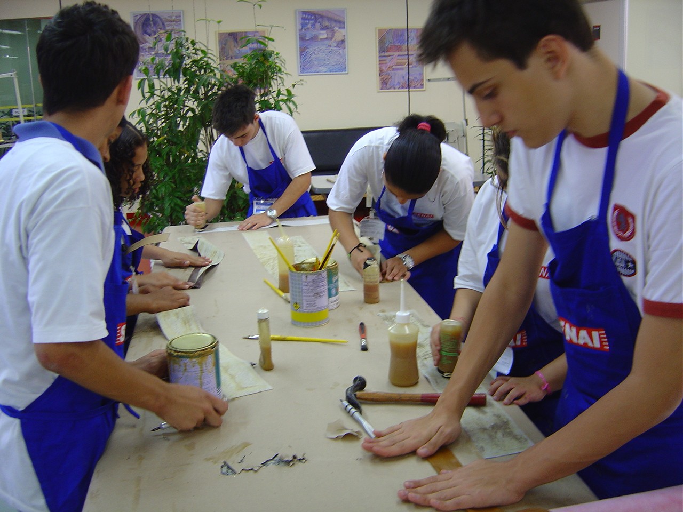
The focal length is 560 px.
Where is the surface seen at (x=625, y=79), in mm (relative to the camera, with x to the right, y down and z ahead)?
(481, -299, 957)

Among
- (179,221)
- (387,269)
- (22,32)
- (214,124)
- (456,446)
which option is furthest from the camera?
(22,32)

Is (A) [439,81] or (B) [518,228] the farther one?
(A) [439,81]

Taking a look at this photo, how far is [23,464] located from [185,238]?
193cm

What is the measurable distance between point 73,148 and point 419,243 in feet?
6.01

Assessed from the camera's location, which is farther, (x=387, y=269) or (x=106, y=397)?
(x=387, y=269)

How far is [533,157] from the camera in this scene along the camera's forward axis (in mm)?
1165

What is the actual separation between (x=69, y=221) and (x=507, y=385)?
101cm

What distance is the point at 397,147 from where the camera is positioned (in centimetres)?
216

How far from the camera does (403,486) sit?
1019 mm

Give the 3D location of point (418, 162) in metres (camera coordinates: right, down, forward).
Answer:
(0.29, -0.35, 2.12)

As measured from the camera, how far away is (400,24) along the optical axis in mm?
6633

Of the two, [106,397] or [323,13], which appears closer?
[106,397]

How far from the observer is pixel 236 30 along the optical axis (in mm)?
6320

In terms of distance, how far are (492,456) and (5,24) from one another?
22.9ft

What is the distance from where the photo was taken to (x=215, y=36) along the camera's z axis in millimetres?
6328

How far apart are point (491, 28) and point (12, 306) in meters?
0.99

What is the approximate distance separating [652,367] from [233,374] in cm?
96

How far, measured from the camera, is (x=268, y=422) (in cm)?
124

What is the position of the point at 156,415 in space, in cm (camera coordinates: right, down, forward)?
(-39, 34, 119)

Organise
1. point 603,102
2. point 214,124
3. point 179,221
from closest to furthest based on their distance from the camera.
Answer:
point 603,102, point 214,124, point 179,221

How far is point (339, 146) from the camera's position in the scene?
664 centimetres

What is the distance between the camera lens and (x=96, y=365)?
1.04 m
